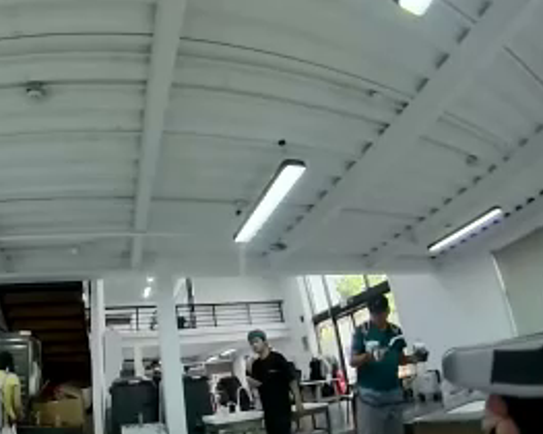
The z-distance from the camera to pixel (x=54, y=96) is 166 cm.
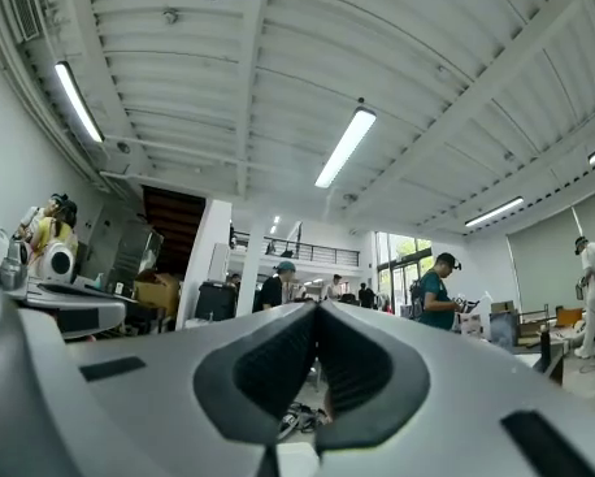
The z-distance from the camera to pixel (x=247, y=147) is 233 cm.
